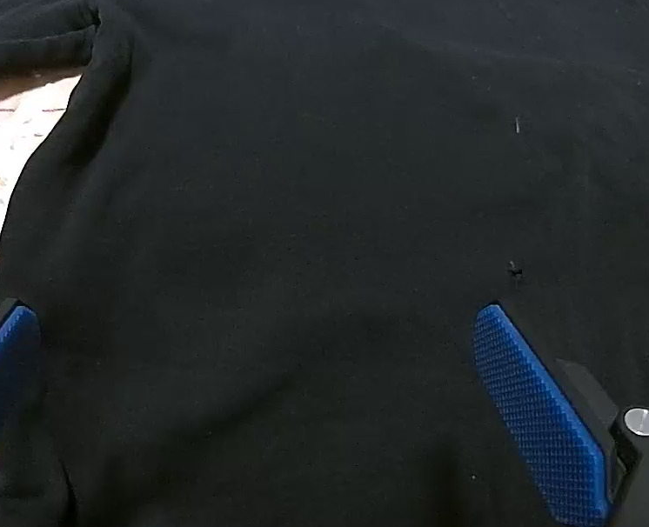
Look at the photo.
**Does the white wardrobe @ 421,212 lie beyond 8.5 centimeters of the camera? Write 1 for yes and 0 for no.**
Not in view.

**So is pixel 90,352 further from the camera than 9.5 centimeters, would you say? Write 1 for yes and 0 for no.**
1

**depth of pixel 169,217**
About 17.9 centimeters.

